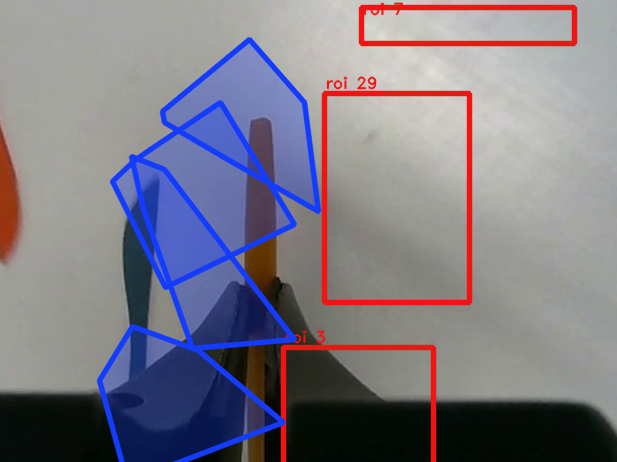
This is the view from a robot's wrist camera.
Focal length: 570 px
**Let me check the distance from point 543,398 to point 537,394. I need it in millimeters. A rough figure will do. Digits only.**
3

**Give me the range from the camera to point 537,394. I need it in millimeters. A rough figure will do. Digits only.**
242

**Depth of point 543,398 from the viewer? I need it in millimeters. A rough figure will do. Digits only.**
241

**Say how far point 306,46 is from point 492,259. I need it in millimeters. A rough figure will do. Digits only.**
114

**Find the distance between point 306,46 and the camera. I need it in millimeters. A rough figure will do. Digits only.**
229

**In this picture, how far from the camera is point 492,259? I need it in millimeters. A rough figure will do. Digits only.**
235

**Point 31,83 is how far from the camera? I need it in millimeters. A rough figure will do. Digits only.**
242

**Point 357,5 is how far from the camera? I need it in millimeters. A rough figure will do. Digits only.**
224

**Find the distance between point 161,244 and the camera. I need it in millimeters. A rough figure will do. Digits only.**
248

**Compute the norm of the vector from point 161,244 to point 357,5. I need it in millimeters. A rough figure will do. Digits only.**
129

